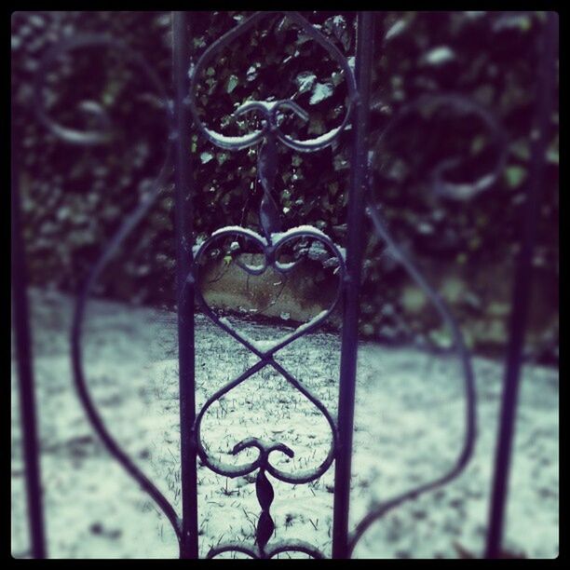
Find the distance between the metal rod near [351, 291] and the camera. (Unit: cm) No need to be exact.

Somewhere near 75cm.

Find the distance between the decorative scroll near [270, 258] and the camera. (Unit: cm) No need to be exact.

Somewhere near 77cm.

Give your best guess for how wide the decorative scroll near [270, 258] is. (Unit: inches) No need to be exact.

Maybe 6in.

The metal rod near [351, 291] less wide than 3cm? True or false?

true

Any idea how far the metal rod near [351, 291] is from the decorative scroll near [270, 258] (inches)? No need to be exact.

My estimate is 3in.

